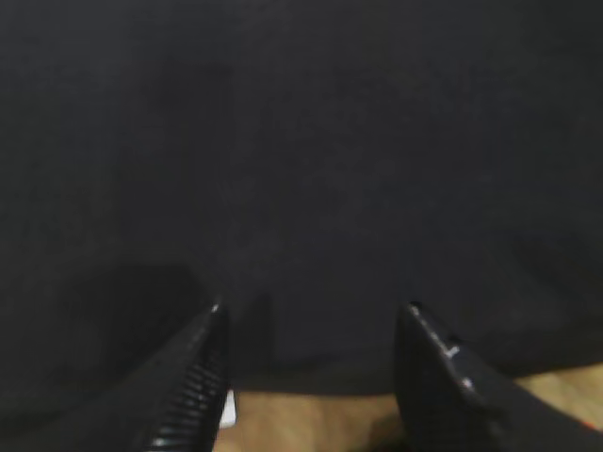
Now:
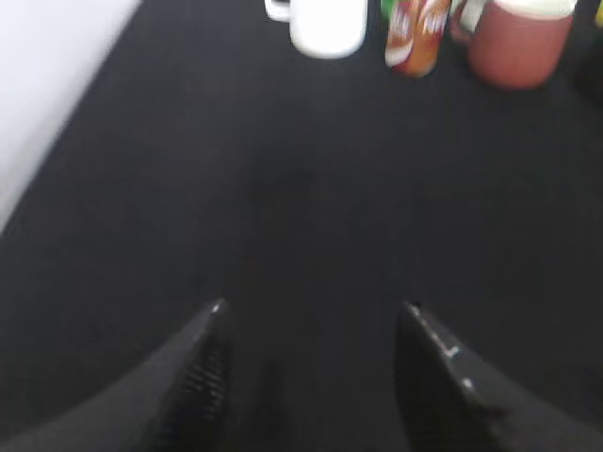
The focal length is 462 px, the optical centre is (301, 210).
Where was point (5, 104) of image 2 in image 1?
out of view
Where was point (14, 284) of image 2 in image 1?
out of view
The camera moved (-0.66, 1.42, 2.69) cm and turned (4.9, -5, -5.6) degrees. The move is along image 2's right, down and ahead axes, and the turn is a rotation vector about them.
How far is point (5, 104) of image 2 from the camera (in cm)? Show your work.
Same point in image 1: out of view, so can't triangulate
Depth ~ 36.9 cm
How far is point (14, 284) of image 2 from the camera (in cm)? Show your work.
Same point in image 1: out of view, so can't triangulate
Depth ~ 28.8 cm
